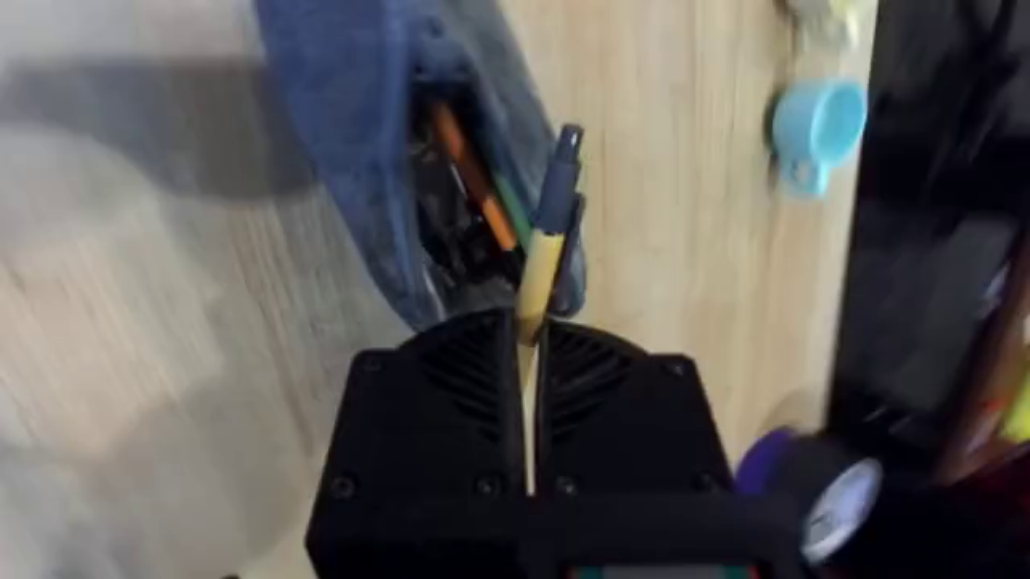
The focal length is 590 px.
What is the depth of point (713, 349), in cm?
45.3
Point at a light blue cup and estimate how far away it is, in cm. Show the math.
Position in the image: (821, 106)
Opposite edges: (819, 81), (819, 197)
Apparent span = 197 − 81 = 116 px
Physical span ≈ 7.3 cm
Distance from the camera = focal length × physical span ÷ apparent span = 590 × 7.3 ÷ 116 = 37.1 cm
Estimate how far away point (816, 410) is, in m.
0.568
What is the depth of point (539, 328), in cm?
17.5
